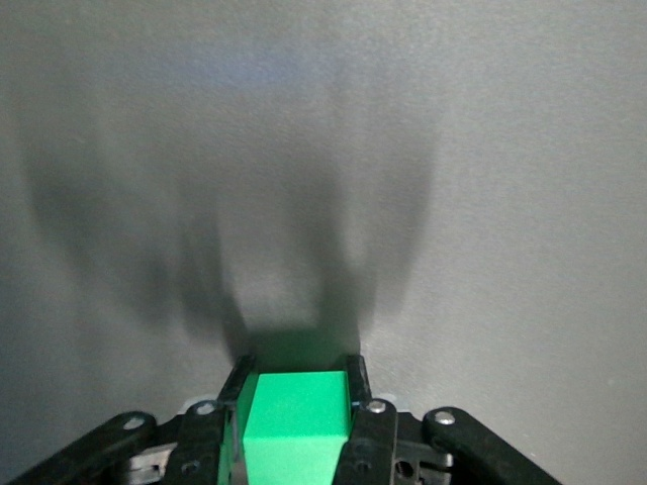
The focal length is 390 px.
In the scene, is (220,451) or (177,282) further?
(177,282)

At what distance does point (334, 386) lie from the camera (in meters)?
0.143

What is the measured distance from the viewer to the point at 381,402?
0.117m

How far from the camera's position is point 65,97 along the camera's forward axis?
12.7 centimetres

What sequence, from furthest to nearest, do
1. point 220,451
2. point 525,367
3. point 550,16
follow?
point 525,367, point 550,16, point 220,451

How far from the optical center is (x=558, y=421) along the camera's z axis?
0.177m

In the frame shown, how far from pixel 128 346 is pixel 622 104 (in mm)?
204

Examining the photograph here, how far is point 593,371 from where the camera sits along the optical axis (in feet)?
0.554

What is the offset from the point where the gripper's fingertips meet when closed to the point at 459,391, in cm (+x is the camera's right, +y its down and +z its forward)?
(6.8, 0.1, 0.6)

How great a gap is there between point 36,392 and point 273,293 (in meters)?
0.111

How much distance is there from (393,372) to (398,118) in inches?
4.03

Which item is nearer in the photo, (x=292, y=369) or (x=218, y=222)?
(x=218, y=222)

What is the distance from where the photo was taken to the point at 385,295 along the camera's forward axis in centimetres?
15.4

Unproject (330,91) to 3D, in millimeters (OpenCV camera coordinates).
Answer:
(1, -51, 129)

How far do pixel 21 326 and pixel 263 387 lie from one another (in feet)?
0.328

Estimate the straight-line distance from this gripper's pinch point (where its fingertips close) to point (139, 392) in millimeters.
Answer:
70

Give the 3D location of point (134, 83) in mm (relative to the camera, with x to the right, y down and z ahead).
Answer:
(-62, -53, 127)

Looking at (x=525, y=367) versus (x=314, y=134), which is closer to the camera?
(x=314, y=134)

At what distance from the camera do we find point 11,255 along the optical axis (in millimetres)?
144

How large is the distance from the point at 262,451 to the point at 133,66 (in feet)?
0.424

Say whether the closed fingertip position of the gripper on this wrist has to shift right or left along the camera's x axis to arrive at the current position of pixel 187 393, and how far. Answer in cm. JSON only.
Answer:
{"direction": "left", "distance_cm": 4.9}

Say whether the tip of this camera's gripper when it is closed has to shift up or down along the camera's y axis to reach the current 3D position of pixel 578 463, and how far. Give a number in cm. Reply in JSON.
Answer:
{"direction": "down", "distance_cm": 4.1}

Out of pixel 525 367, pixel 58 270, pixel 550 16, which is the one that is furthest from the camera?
pixel 525 367

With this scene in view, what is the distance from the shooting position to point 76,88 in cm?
12.7

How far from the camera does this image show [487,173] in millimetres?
140

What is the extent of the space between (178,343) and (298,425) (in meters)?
0.064

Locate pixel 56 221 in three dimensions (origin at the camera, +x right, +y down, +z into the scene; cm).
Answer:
(-9.8, -0.9, 14.1)
